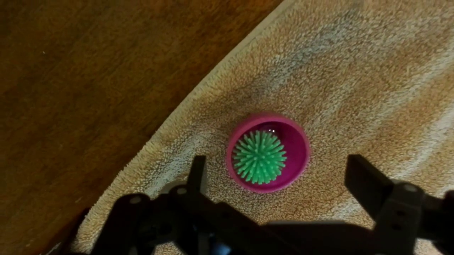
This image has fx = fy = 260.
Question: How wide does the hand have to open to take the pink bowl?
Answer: 5.9 centimeters.

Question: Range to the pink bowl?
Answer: 18.6 centimeters.

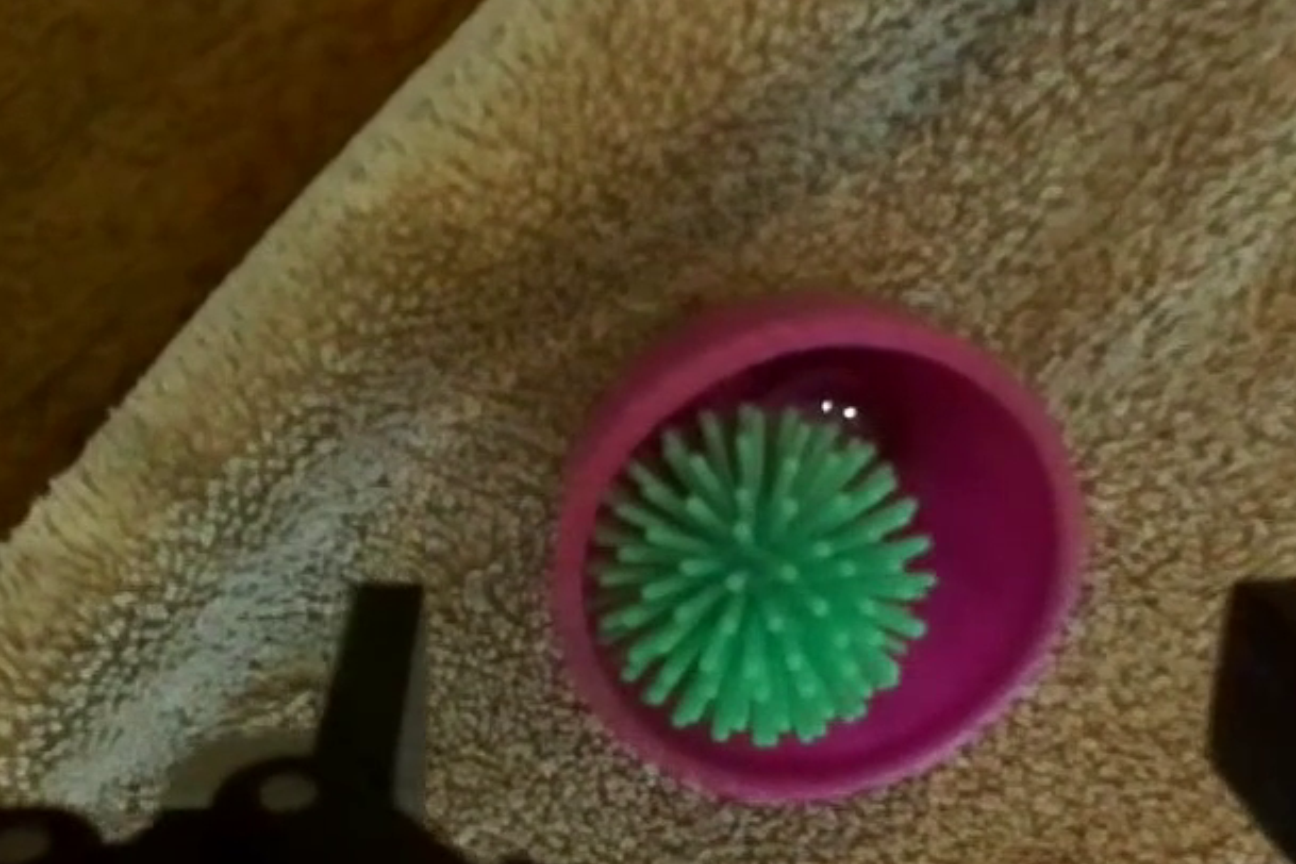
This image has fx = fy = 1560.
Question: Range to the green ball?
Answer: 16.7 centimeters.

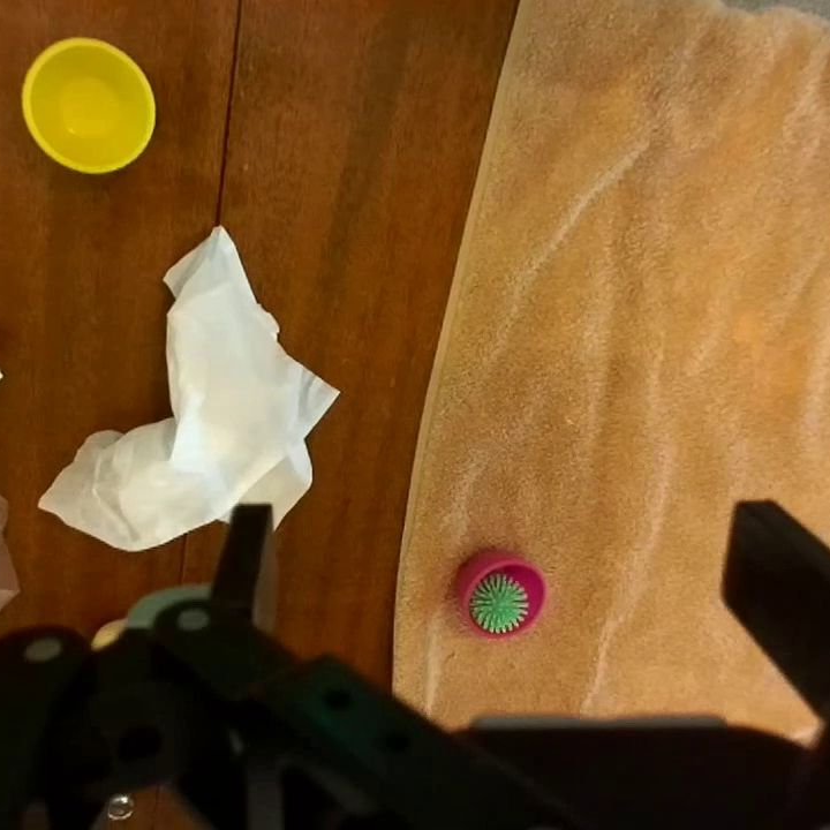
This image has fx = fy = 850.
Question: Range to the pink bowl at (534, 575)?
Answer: 55.6 centimeters.

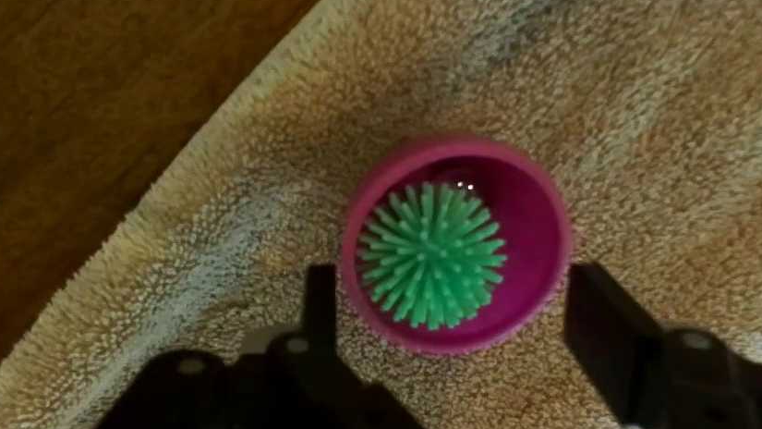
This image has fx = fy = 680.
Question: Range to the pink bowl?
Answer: 17.6 centimeters.

